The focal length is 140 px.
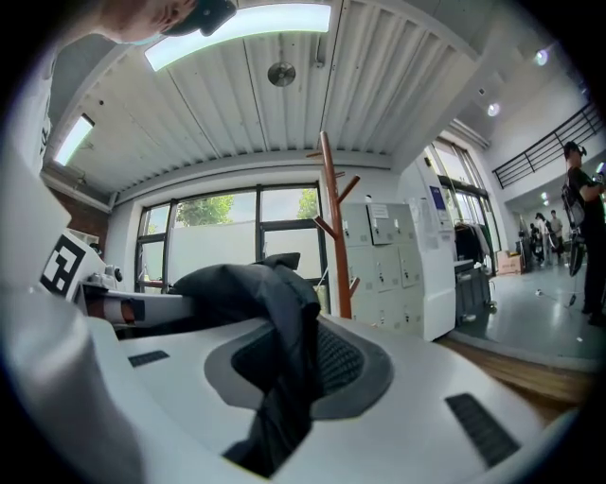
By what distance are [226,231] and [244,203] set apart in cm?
50.8

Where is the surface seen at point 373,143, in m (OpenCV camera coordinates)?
(1.042, -1.519, 1.785)

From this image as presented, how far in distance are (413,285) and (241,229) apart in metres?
2.289

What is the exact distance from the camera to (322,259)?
1.983 meters

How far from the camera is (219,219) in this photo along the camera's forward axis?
204.1cm

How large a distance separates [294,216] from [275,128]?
1249 millimetres

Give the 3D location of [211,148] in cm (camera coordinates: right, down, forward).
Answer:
(-130.9, -132.7, 158.1)

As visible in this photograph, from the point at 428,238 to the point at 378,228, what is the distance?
116.5 centimetres

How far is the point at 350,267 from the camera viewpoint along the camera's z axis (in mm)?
1246

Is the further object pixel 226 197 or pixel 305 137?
pixel 226 197

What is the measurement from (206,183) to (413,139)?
310.5cm

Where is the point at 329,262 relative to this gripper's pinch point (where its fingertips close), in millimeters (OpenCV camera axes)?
(333, 207, 1788)

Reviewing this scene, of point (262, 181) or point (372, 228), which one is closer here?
point (372, 228)

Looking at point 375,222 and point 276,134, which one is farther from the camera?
point 276,134

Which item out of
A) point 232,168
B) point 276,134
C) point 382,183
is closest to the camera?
point 276,134

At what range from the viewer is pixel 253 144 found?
5.501 feet

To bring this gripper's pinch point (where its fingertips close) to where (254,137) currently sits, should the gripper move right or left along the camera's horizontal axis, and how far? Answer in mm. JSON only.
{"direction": "left", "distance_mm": 657}

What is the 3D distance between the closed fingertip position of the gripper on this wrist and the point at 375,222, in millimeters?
1421

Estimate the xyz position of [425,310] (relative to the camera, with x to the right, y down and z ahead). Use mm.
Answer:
(1320, 740, 1199)

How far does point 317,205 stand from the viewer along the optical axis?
2165 millimetres

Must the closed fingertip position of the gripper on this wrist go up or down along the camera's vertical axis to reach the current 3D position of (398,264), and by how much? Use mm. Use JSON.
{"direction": "down", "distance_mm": 160}

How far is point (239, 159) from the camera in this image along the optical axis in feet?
5.865

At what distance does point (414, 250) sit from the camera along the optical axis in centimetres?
131.8

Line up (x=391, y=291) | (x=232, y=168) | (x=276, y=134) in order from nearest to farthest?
(x=391, y=291), (x=276, y=134), (x=232, y=168)

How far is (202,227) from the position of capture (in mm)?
1986

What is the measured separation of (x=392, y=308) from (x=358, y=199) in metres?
1.457

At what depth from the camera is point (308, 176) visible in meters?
2.055
